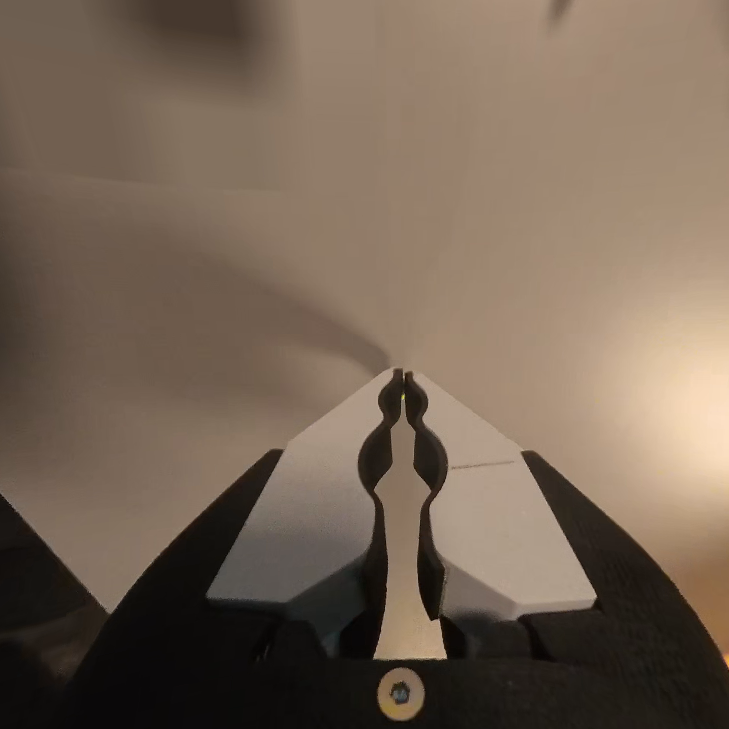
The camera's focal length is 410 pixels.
Looking through the camera, the point at (25, 670) is about 1.309 meters away.
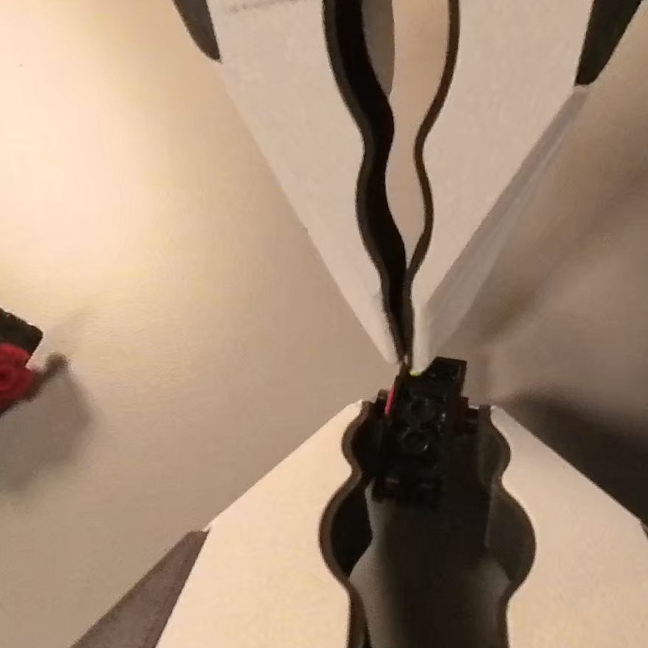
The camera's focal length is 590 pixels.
Looking through the camera, the point at (80, 478) is about 0.156 meters away.
